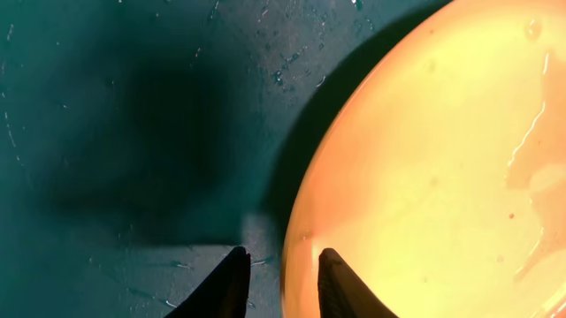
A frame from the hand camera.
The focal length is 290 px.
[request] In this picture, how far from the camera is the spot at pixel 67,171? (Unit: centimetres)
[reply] About 8.7 cm.
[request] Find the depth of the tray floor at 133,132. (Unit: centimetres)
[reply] About 8.8 cm.
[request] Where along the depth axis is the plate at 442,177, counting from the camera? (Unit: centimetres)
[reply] I'd say 11.3 cm.
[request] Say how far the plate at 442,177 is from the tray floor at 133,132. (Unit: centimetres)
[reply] Straight line: 11.3 cm.
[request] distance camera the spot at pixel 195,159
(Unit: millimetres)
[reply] Roughly 94 mm.
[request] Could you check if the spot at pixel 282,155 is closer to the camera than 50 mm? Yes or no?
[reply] no
